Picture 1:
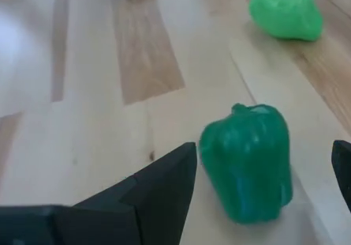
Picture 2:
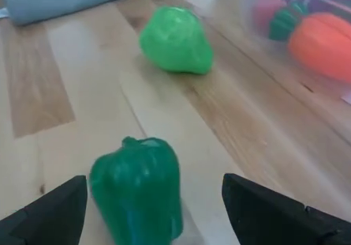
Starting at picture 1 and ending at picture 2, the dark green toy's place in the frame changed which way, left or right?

left

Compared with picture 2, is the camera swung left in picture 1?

yes

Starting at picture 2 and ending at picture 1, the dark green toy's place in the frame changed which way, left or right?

right

